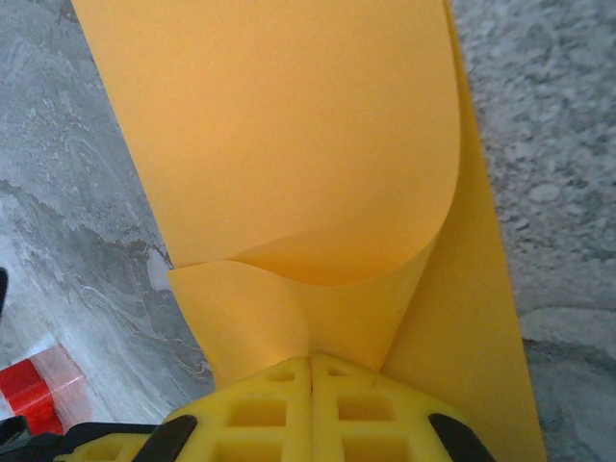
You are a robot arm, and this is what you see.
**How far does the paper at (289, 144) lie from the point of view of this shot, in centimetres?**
7.7 centimetres

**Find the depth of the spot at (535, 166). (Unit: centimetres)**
5.1 centimetres

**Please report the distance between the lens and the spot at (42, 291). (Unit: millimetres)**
265 millimetres

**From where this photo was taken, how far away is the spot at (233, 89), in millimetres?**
83 millimetres

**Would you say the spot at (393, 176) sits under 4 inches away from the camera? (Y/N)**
Y

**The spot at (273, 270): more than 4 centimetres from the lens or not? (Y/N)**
Y

